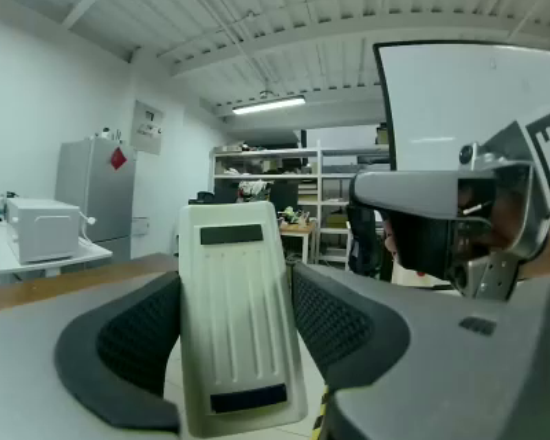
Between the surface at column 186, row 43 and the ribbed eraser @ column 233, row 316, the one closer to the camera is the ribbed eraser @ column 233, row 316.
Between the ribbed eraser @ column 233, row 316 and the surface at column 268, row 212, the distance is 0.05 metres.
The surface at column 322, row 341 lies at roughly 0.08 metres from the camera.
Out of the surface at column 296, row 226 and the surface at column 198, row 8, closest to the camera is the surface at column 198, row 8.
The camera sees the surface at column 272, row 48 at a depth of 1.68 metres.
